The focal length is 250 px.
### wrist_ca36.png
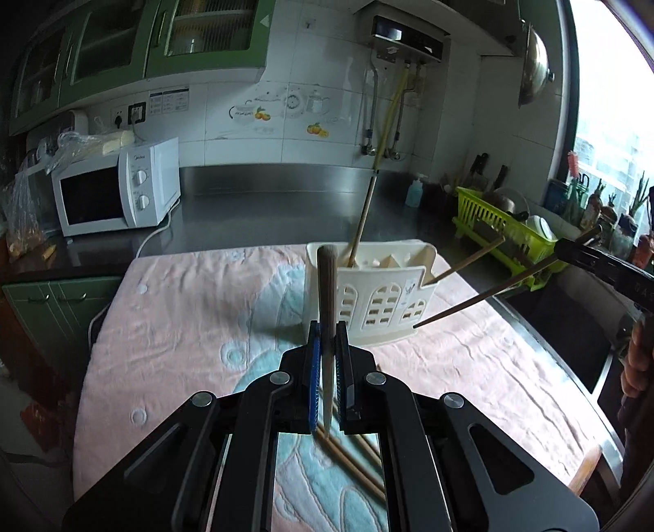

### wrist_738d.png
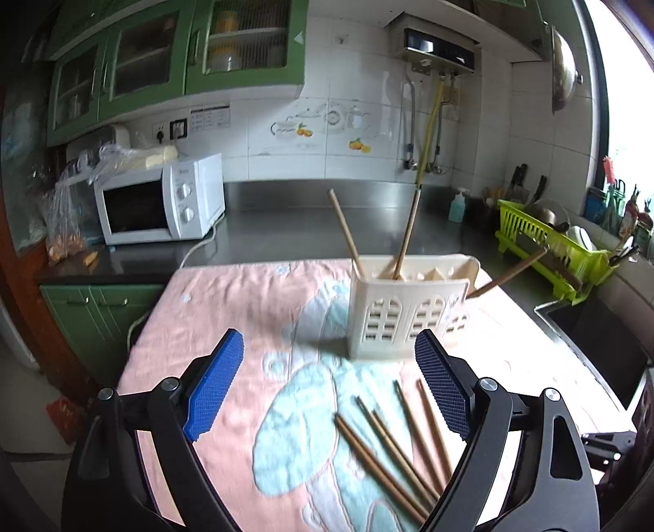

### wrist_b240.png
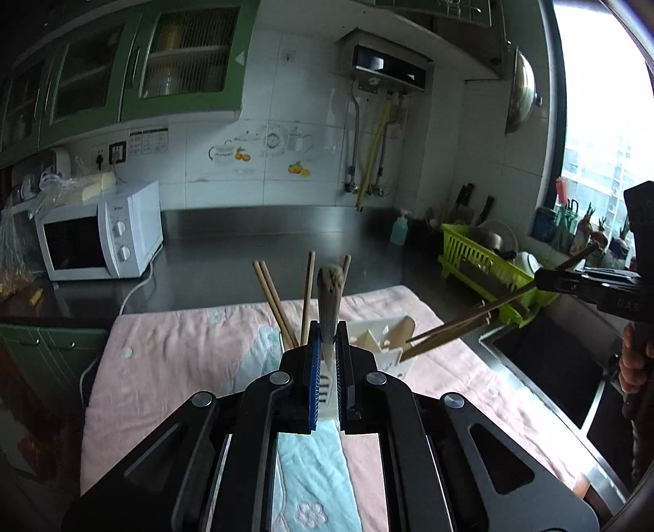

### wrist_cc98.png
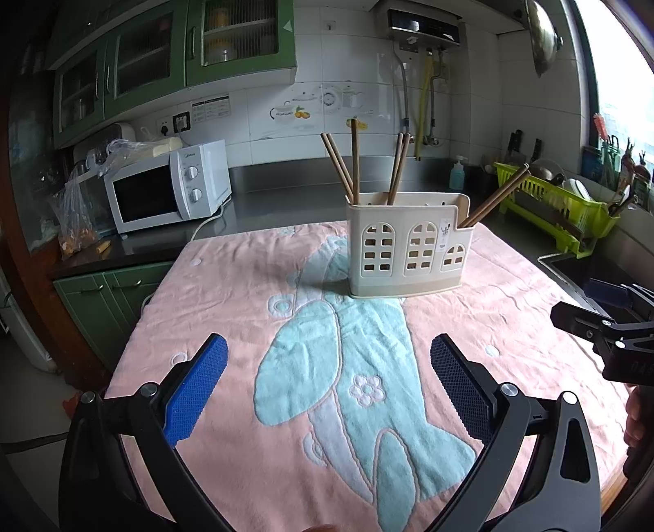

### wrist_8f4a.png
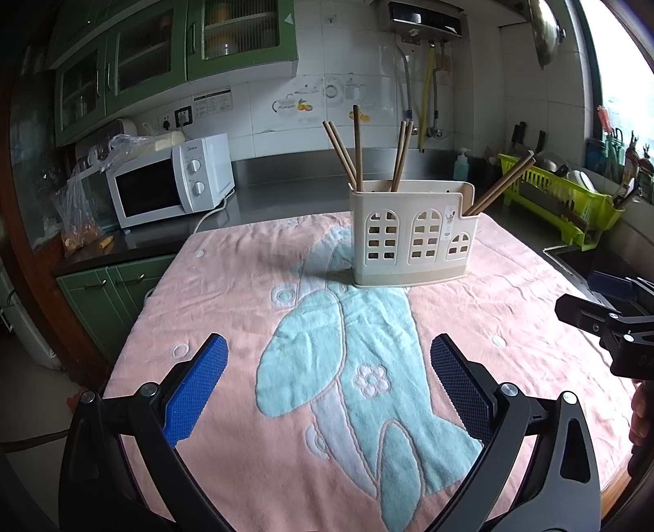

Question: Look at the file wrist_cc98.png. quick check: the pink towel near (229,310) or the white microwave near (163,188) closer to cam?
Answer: The pink towel is closest.

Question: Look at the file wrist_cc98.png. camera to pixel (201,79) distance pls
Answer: 55.9 cm from the camera.

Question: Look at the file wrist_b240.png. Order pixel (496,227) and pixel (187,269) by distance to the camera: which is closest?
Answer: Closer: pixel (187,269)

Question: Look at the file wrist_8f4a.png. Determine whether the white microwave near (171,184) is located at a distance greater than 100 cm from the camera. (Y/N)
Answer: N.

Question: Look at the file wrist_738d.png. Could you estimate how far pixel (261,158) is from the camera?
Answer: Approximately 96.1 cm.

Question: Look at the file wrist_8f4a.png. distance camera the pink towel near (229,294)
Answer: The pink towel near (229,294) sits about 36.7 cm away.

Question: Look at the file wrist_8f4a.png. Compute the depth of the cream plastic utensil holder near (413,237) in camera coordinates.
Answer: Roughly 32.4 cm.

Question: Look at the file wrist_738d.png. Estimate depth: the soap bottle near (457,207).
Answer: About 101.3 cm from the camera.

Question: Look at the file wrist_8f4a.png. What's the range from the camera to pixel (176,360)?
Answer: Roughly 25.4 cm from the viewpoint.

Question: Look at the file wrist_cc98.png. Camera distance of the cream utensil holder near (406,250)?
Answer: Roughly 33.2 cm from the viewpoint.

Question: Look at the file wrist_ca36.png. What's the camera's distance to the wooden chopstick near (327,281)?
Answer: 9.4 cm or so.

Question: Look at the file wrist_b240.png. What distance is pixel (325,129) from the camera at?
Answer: Its depth is about 95.8 cm.

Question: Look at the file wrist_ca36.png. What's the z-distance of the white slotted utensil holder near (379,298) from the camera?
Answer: The white slotted utensil holder near (379,298) sits about 32.1 cm away.

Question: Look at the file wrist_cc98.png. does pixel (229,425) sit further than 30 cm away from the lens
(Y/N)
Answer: N.

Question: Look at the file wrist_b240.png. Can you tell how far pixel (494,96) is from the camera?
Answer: Depth: 77.0 cm.

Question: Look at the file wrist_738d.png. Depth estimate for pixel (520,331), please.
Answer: I'd say 39.0 cm.

